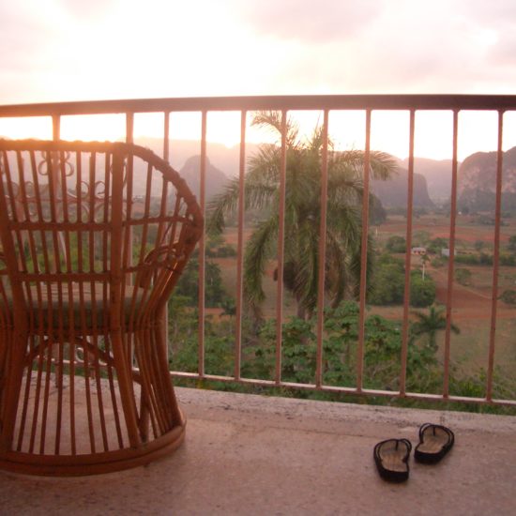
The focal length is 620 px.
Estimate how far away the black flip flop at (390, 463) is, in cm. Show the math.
Edges: (392, 438), (393, 483)
Physical size ~ 13.5 cm
Apparent size = sqrt((393 - 392)**2 + (483 - 438)**2) = 45 px
Depth = focal length * physical size / apparent size = 620 * 13.5 / 45 = 186.0 cm
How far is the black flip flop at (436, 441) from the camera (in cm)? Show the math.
Edges: (433, 423), (433, 464)
Physical size ~ 13.3 cm
Apparent size = 464 - 423 = 41 px
Depth = focal length * physical size / apparent size = 620 * 13.3 / 41 = 201.1 cm
